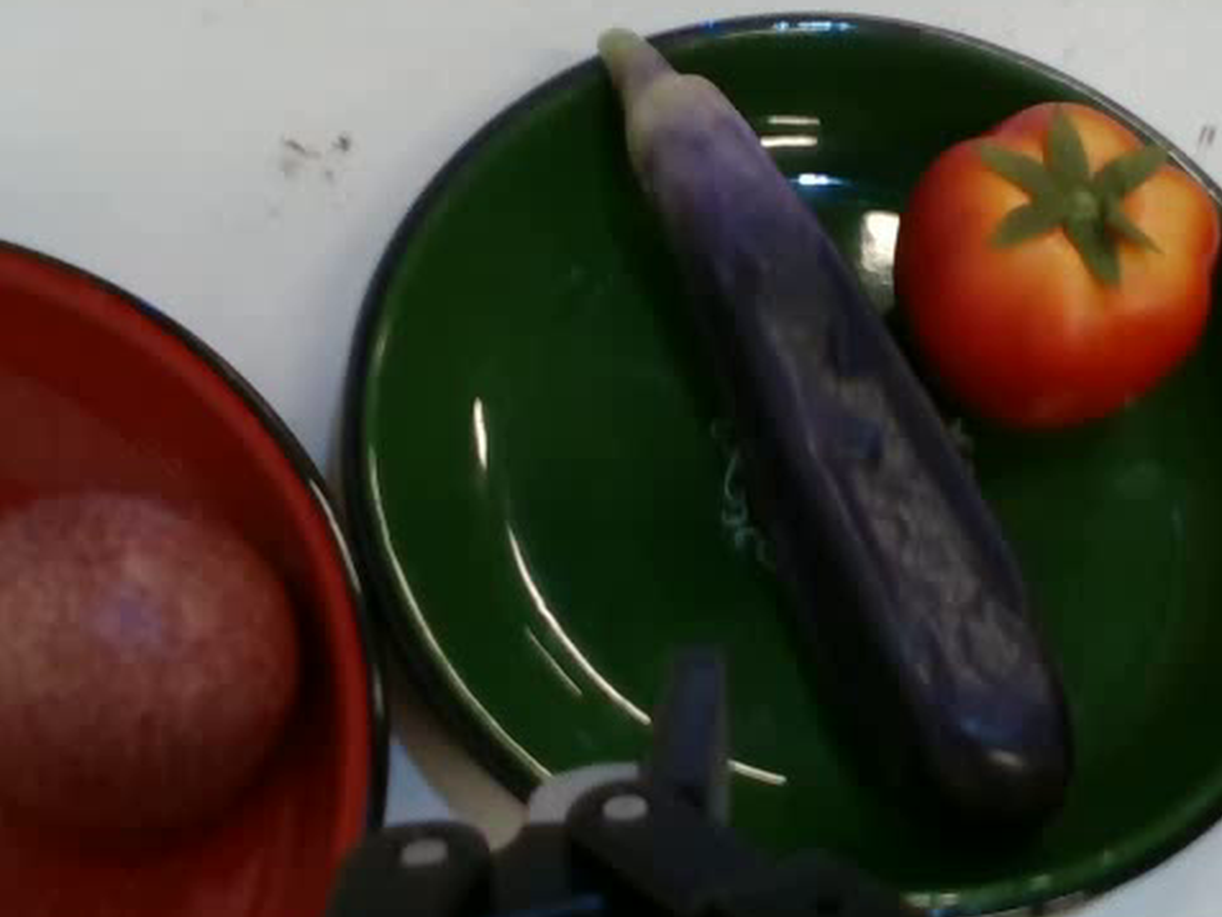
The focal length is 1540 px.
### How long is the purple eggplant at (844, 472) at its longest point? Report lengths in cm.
18.1 centimetres

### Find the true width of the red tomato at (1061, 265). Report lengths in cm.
7.3 centimetres

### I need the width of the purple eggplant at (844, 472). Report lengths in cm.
4.5 centimetres

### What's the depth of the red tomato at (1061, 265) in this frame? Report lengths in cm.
33.5 centimetres

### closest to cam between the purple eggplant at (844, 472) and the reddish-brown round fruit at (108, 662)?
the reddish-brown round fruit

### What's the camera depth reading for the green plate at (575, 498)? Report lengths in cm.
35.8 centimetres

